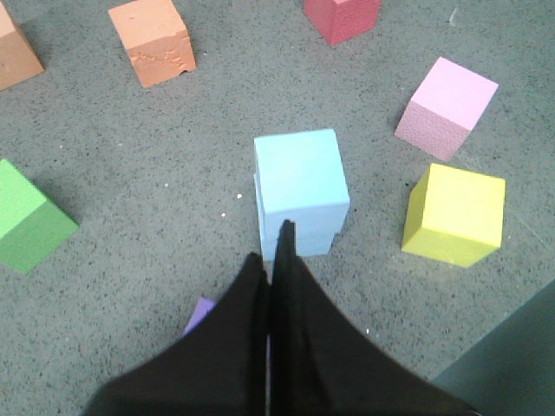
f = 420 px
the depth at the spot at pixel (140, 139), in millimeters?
Roughly 438 mm.
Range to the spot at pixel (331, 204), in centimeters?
Roughly 27.7 cm.
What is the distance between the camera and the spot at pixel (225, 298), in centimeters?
Roughly 9.4 cm.
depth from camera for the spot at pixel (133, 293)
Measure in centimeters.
Roughly 37.0 cm.
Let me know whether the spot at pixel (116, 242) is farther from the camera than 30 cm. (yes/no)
Yes.
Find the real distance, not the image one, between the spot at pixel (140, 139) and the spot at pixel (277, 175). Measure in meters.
Roughly 0.212 m.
